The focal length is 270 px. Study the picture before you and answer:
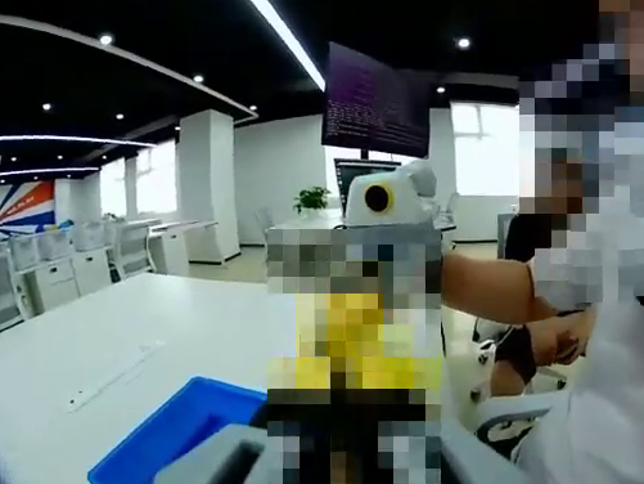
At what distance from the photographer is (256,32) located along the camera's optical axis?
231.5cm

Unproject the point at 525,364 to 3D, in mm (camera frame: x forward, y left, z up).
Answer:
(638, -660, -420)

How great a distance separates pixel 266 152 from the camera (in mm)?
4957

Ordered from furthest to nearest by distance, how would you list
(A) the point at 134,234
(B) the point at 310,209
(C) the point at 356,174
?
(B) the point at 310,209, (A) the point at 134,234, (C) the point at 356,174

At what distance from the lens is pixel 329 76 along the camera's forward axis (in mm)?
745

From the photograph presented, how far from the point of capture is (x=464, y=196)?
4.228 m

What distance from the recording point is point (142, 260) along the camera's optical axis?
239.9 centimetres

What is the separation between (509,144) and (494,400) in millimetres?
5013

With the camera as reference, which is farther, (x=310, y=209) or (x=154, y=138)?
(x=154, y=138)

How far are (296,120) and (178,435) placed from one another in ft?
17.118

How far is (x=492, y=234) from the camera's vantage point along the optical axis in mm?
4172

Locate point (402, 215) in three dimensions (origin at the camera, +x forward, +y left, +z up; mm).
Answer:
(234, -72, 23)

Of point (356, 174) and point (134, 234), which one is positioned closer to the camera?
point (356, 174)

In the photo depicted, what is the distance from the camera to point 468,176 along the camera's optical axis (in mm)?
4146

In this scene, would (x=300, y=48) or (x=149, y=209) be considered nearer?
(x=300, y=48)

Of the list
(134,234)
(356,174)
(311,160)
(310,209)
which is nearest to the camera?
(356,174)

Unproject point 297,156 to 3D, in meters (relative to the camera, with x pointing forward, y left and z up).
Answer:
(4.863, 0.469, 1.586)

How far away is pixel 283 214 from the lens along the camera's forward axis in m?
5.045

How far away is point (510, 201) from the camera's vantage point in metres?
3.954

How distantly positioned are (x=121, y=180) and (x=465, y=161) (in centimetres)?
755.1

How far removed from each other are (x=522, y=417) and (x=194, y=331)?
0.715 metres

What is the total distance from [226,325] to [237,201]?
4.902 metres

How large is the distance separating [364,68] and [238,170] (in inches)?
185.99
